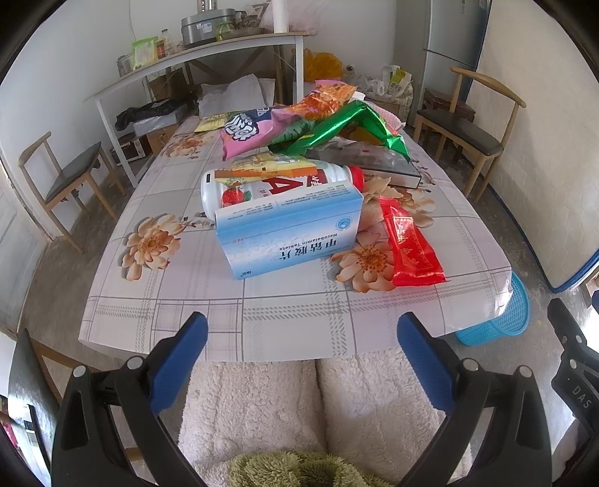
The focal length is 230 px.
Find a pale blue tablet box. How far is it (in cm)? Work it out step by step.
Position in the image: (267, 234)
Edges: (222, 246), (361, 208)
Span in the image = sqrt((361 - 222)^2 + (246 - 208)^2) = 144 px
Real span: about 12.9 cm
Distance = focal length * real span / span in the image = 230 * 12.9 / 144 = 20.6 cm
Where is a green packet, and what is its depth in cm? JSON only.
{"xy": [356, 112], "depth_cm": 21.4}
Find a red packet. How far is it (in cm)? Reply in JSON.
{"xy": [416, 264], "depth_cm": 21.7}
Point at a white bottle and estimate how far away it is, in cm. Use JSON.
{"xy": [217, 195], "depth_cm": 23.7}
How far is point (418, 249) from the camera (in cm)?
23.1
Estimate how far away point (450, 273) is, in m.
0.227
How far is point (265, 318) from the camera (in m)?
0.205
